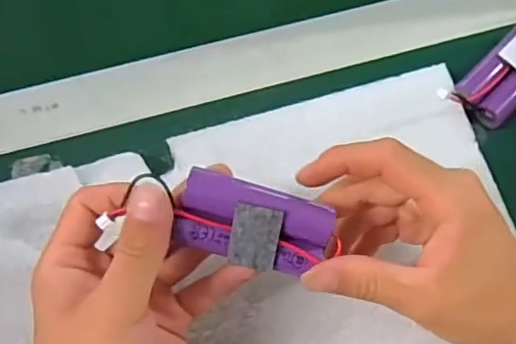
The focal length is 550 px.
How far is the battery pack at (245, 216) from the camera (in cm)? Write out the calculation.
Edge pixels: (173, 202), (337, 252)
True size ≈ 7.6 cm
Size in the image = sqrt((337 - 173)^2 + (252 - 202)^2) = 171 px
Depth = focal length * true size / size in the image = 550 * 7.6 / 171 = 24.4 cm
